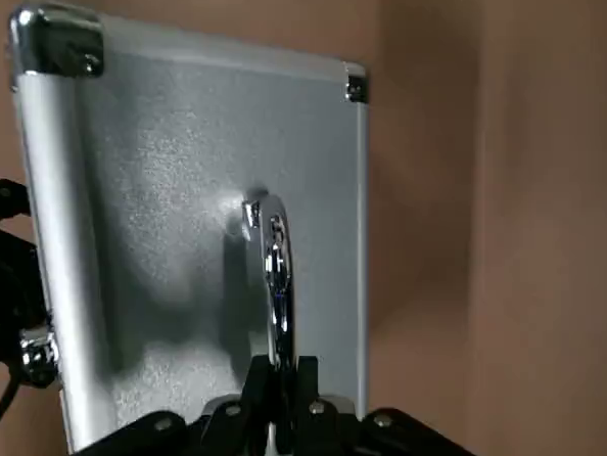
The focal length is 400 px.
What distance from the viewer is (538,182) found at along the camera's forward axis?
13.10 inches

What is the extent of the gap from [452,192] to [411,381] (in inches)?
7.42

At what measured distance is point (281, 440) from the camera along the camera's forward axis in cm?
13.4

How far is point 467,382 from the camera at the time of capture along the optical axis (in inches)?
14.71

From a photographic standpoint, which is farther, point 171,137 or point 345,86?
point 345,86

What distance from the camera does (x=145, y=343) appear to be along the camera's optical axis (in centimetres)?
13.8

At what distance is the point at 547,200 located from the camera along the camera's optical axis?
33.3 cm

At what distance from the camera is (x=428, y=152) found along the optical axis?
13.68 inches

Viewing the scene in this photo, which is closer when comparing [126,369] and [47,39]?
[47,39]

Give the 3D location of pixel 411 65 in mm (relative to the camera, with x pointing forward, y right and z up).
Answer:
(339, 93, 139)

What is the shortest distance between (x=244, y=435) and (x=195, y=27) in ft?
1.227

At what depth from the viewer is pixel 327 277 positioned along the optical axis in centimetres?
18.8

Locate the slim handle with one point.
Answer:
(275, 269)

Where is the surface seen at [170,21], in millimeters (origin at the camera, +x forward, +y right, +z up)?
(377, -126, 195)

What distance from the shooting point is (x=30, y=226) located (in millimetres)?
407

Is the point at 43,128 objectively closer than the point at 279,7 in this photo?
Yes

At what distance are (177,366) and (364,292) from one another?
0.099 m

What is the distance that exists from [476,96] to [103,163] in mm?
308
